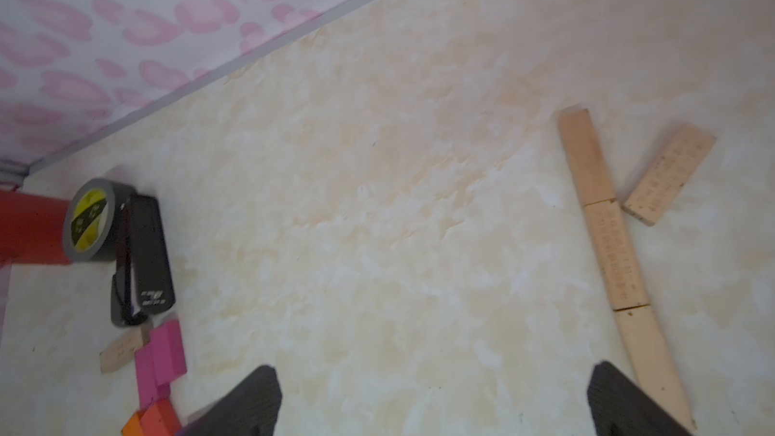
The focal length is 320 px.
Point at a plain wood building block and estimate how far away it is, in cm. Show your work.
Location: (687, 147)
Edges: (636, 217), (700, 129)
Apparent span = sqrt((700 - 636)^2 + (217 - 129)^2) = 109 px
Physical span: about 7.8 cm
Depth = focal length * physical span / apparent span = 320 * 7.8 / 109 = 22.9 cm
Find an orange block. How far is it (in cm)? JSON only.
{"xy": [159, 421], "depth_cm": 35.2}
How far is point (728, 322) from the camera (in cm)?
23.0
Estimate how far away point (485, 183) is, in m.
0.304
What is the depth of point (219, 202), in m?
0.407
